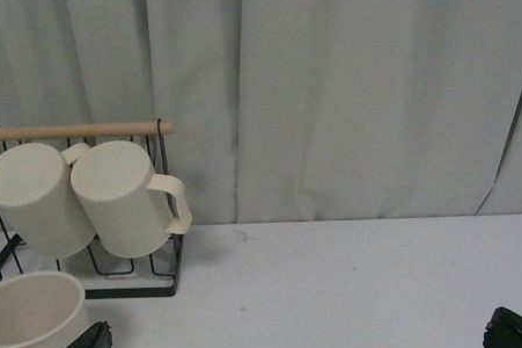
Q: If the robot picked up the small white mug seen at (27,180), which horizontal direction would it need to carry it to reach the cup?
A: right
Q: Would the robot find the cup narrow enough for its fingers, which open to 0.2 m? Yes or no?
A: Yes.
